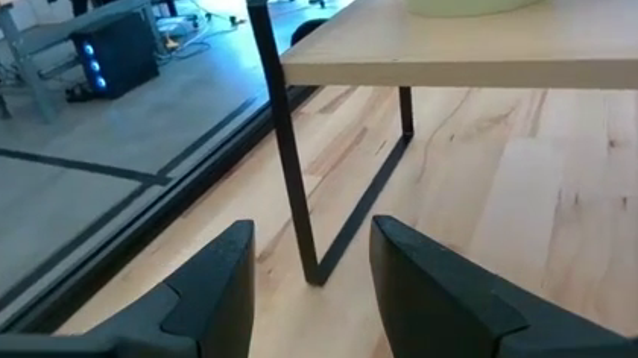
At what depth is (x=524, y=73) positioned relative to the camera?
20.2cm

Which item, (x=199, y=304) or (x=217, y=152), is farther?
(x=217, y=152)

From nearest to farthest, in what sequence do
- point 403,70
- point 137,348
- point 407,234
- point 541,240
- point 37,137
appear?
1. point 137,348
2. point 407,234
3. point 403,70
4. point 541,240
5. point 37,137

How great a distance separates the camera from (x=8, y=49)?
2.833 meters

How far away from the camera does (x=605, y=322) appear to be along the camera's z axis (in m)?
0.269

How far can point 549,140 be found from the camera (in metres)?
0.422

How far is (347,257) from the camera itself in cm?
34.0

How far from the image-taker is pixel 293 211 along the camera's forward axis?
0.947 feet

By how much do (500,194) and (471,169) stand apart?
4.1cm

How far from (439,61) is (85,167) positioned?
2538 millimetres

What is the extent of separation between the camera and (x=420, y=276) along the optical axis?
0.266 feet

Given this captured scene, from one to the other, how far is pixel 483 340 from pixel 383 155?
0.383m

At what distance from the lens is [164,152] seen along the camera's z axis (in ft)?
7.964

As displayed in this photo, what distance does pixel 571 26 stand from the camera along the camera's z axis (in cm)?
22.1

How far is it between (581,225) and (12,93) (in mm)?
3863

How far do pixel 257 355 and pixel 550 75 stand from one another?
0.205 m

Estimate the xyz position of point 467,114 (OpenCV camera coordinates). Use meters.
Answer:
(0.139, -0.062, 0.484)

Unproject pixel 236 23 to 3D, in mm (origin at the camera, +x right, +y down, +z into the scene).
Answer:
(-755, -1412, 4343)

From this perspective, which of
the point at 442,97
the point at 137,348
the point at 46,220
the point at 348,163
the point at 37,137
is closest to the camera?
the point at 137,348

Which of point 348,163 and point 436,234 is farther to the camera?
point 348,163

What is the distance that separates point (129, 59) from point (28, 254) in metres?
1.768

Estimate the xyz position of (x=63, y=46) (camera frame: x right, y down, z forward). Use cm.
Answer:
(-180.8, -93.8, 324.9)
